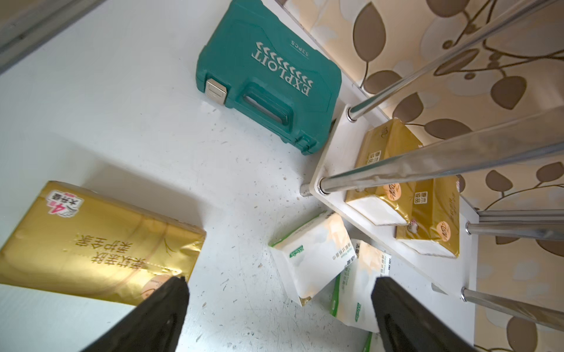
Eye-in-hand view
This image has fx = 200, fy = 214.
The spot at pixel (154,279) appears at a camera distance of 0.203 metres.
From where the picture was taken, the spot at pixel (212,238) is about 0.302 metres away.
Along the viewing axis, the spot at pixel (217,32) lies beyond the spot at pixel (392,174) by 0.086 metres.
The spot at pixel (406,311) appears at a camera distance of 0.073 metres.
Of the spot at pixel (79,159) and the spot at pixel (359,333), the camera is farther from the spot at pixel (359,333).
